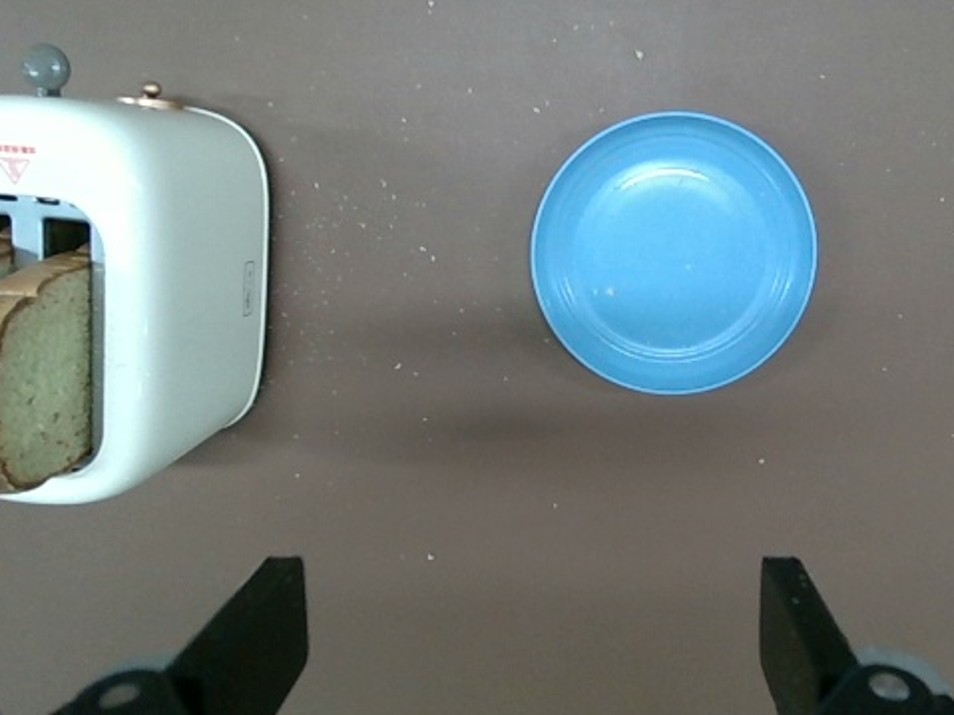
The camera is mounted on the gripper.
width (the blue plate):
20cm
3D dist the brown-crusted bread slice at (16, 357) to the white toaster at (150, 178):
11cm
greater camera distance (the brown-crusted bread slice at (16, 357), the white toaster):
The white toaster
